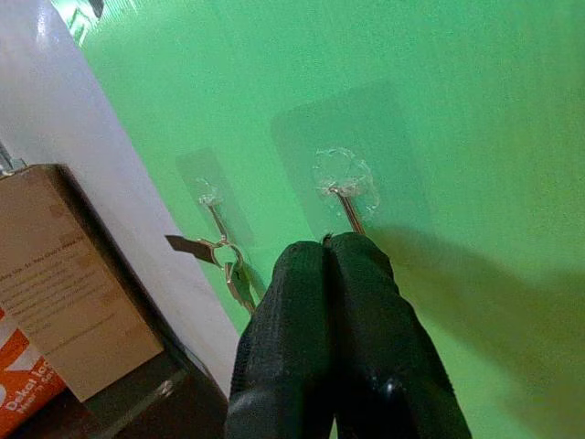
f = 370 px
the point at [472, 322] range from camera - 10 cm
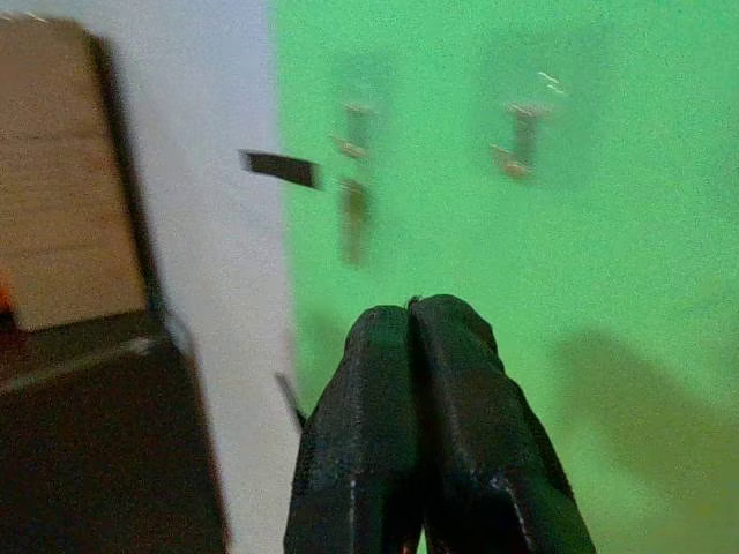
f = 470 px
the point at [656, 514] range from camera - 16 cm
